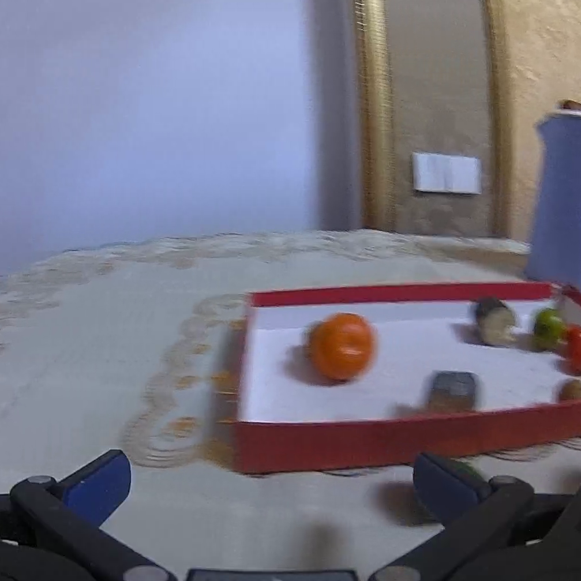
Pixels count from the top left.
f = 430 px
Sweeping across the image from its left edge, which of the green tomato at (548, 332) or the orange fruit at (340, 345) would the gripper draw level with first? the orange fruit
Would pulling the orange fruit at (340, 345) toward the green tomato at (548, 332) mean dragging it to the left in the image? no
